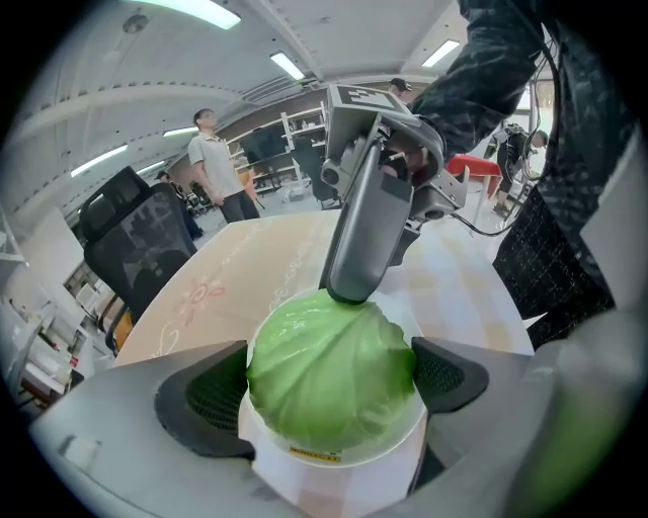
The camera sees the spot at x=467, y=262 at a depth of 6 inches.
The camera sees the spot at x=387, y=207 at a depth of 3 inches.
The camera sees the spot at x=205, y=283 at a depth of 9 inches.
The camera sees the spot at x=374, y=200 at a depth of 3 inches.
